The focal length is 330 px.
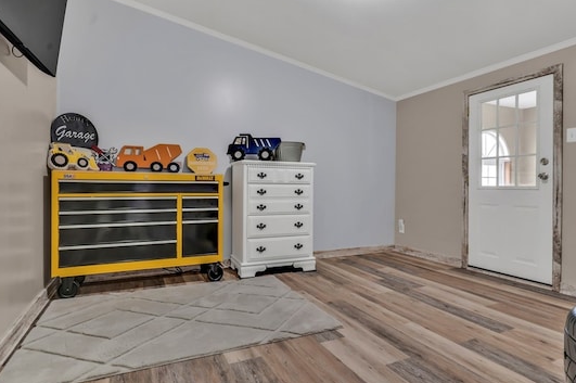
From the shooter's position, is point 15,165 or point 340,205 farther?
point 340,205

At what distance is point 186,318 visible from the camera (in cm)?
191

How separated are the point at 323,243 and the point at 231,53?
2.21 meters

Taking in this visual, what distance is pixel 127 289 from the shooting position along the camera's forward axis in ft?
8.31

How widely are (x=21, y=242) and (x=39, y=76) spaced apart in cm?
113

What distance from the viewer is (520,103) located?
2.78 meters

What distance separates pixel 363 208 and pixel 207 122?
2.03 m

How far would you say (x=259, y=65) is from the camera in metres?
3.46

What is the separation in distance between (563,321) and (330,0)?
2.64m

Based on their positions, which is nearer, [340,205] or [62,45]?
[62,45]

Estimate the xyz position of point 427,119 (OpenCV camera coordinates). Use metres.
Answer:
(1.58, -0.80, 3.66)

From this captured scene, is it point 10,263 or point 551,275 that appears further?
point 551,275

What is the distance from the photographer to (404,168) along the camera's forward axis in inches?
156

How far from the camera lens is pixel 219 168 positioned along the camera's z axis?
327cm

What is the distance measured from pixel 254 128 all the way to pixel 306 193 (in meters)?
0.89

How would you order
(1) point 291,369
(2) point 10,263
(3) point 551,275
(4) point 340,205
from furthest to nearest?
(4) point 340,205 → (3) point 551,275 → (2) point 10,263 → (1) point 291,369

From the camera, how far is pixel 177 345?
5.19 feet

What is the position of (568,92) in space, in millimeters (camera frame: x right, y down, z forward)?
(2117, -739, 2424)

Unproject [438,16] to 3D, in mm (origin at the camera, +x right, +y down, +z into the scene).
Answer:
(1150, -1322, 2506)

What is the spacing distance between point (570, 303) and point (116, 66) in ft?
12.9

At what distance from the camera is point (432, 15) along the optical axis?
8.24 ft

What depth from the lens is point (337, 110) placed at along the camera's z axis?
3.82 metres

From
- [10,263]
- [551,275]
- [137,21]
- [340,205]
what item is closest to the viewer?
[10,263]
